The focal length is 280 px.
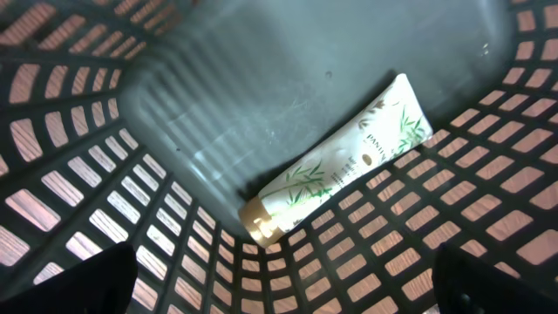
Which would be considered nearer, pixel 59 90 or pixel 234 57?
pixel 59 90

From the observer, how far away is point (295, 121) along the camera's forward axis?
0.290 metres

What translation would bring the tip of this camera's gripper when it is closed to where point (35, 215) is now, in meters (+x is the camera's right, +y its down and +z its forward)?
(-0.122, -0.005, 0.045)

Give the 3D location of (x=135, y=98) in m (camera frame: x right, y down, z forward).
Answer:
(-0.132, -0.054, 0.258)

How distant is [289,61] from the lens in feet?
0.888

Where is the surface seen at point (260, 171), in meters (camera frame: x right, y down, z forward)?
(-0.021, 0.015, 0.302)

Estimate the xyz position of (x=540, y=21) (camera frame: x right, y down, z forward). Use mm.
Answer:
(236, -123, 255)

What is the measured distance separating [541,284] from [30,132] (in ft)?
0.994

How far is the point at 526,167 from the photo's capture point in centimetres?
21.6

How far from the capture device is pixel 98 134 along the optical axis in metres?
0.213

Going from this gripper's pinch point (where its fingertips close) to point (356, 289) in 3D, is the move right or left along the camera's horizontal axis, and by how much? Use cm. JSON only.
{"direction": "right", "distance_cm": 6.2}

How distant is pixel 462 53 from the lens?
0.964 ft

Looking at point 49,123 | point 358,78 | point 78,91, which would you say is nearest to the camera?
point 49,123

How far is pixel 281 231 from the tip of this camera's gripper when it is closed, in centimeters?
17.8

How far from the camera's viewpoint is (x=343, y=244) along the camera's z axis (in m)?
0.264

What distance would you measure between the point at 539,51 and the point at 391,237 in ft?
0.740

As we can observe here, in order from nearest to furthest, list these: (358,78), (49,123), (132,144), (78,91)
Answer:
(49,123) < (78,91) < (132,144) < (358,78)

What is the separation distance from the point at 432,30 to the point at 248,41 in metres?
0.184

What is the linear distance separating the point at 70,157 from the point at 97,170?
0.018m

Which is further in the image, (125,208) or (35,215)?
(125,208)

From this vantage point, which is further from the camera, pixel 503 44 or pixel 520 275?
pixel 503 44

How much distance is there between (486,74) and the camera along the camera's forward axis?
299mm

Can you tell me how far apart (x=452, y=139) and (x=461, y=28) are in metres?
0.115

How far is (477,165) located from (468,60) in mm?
125

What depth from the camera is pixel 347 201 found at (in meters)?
0.303

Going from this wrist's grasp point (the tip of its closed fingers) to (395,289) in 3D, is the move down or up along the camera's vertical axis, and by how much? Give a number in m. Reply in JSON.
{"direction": "down", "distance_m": 0.064}

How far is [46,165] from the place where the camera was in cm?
16.2
